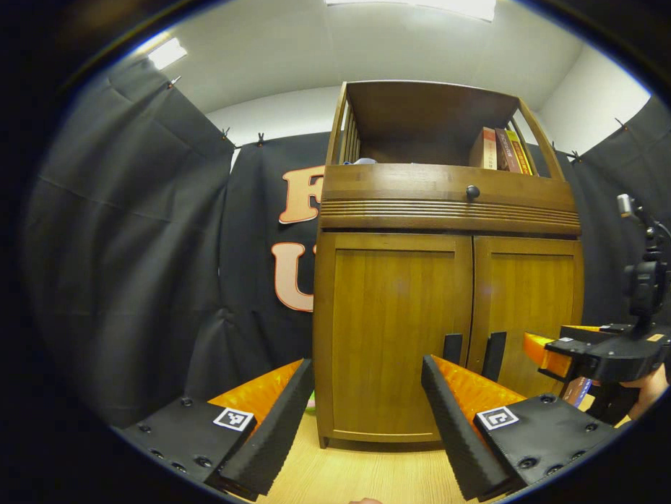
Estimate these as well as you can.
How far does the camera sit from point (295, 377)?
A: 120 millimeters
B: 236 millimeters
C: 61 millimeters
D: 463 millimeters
A
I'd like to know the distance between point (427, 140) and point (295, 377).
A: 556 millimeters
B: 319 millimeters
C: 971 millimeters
C
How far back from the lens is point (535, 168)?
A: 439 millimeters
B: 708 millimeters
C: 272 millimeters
A
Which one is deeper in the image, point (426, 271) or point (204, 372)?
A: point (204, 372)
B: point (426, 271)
A
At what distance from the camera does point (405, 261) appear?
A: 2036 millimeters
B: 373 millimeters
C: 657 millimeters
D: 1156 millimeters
B
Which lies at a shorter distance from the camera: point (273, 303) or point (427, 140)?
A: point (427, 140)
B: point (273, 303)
A
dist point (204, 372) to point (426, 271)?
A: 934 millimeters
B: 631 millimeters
A
